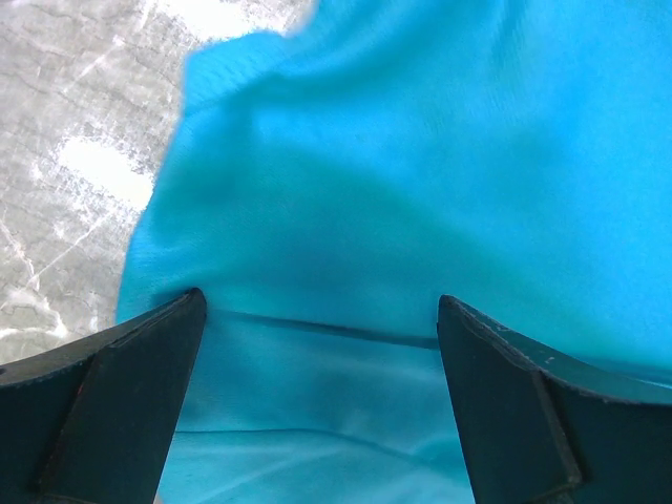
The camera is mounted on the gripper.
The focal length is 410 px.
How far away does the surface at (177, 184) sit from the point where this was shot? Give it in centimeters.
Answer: 14.1 cm
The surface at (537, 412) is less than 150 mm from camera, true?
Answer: yes
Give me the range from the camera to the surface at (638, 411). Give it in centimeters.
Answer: 5.0 cm
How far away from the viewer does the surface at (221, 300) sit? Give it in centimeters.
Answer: 15.8 cm
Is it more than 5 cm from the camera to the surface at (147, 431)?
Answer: yes
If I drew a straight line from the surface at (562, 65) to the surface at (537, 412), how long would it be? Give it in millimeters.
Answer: 127 mm
